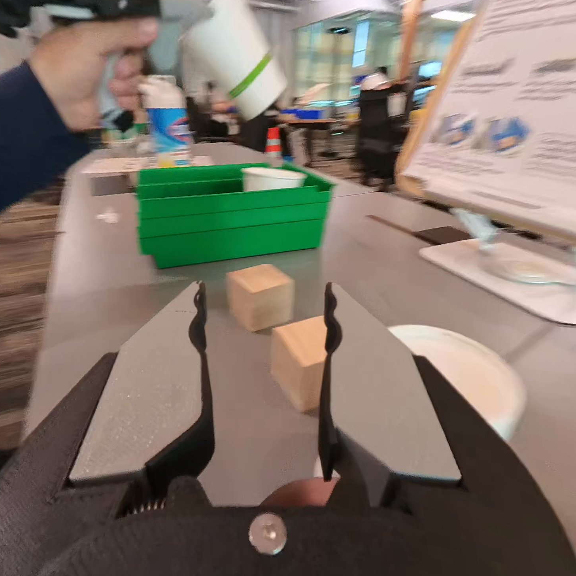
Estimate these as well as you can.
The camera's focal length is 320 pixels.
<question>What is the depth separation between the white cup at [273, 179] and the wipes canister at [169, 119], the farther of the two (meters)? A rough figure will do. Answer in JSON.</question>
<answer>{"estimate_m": 0.29}</answer>
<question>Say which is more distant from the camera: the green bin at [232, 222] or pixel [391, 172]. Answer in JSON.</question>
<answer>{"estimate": "pixel [391, 172]"}</answer>
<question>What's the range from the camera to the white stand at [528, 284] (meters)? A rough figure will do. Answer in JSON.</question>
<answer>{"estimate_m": 0.45}</answer>
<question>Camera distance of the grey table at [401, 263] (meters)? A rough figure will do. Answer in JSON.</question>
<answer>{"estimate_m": 0.50}</answer>
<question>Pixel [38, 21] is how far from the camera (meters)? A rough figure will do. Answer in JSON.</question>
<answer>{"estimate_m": 0.29}</answer>
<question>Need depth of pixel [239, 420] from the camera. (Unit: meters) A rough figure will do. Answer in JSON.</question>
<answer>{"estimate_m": 0.24}</answer>
